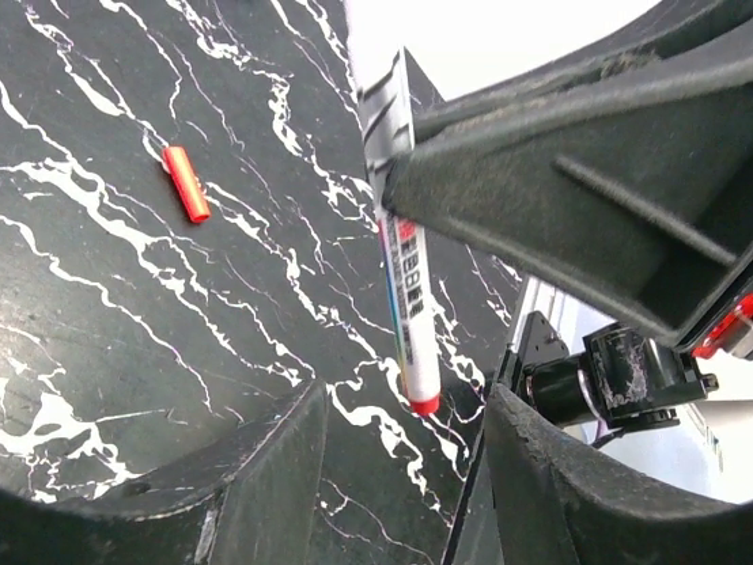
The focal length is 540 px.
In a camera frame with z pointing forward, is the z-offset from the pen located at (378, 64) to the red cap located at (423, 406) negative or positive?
positive
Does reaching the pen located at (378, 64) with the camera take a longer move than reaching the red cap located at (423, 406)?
no
